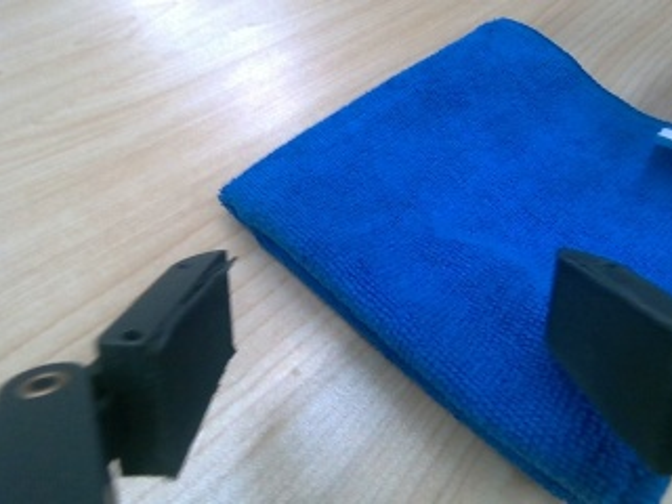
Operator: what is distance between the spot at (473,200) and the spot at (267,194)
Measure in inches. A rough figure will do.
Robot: 3 inches
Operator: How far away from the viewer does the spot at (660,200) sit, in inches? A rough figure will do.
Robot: 6 inches
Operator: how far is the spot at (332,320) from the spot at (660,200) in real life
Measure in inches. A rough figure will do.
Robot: 5 inches
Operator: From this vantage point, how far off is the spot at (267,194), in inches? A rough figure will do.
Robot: 6 inches
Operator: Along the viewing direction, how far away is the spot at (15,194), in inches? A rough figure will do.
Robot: 7 inches
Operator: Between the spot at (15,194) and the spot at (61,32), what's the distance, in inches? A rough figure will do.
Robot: 5 inches
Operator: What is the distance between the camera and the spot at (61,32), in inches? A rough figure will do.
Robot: 10 inches
